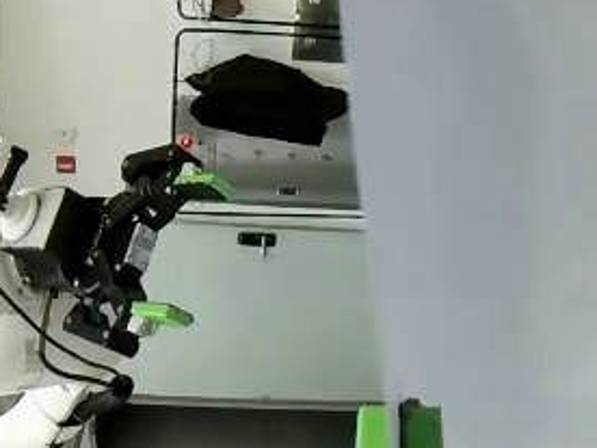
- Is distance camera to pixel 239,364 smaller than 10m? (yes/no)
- yes
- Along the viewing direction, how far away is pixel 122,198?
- around 0.56m
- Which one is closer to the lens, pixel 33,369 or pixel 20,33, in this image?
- pixel 33,369
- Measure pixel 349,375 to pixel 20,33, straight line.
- around 2.79m
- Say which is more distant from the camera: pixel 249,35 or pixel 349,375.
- pixel 349,375
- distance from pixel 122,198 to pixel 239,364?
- around 4.35m
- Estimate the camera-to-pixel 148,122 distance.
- around 4.15m
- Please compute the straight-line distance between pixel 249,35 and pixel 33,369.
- around 3.48m
